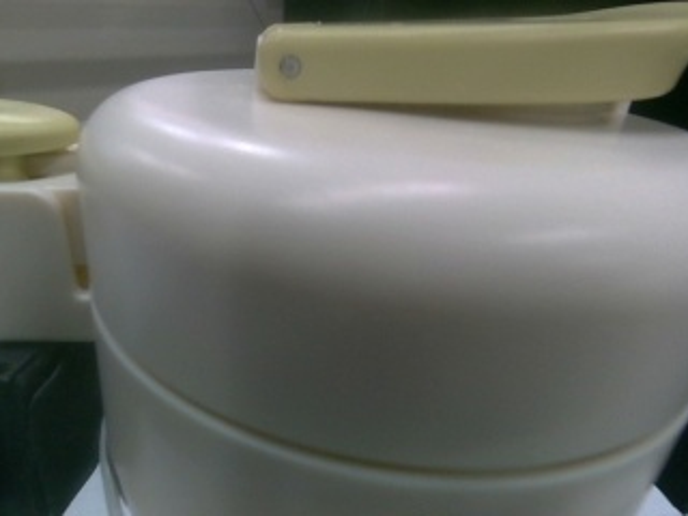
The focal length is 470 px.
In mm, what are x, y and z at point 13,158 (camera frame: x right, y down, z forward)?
(-43, -13, 57)

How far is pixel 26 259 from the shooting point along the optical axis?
58 millimetres

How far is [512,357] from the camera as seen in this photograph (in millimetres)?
45

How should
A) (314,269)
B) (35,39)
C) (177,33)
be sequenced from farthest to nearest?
1. (177,33)
2. (35,39)
3. (314,269)

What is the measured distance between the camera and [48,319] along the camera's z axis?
0.204 feet

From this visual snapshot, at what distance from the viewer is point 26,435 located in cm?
5.8

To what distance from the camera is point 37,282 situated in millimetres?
60

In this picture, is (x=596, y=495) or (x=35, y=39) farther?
(x=35, y=39)

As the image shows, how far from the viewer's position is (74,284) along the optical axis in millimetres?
60

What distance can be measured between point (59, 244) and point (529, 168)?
0.057 m

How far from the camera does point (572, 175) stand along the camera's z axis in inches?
1.88

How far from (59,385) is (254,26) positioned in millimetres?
1478

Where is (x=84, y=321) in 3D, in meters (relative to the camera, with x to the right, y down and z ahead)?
(-0.036, 0.009, 0.062)

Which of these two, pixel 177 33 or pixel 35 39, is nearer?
pixel 35 39

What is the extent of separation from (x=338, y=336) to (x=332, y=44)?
35mm

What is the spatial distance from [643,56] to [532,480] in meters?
0.047

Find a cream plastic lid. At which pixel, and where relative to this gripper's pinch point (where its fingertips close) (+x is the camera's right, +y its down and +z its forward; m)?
(405, 282), offset (0.006, -0.005, -0.072)

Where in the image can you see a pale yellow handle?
(499, 52)

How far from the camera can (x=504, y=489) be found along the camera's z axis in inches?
2.01
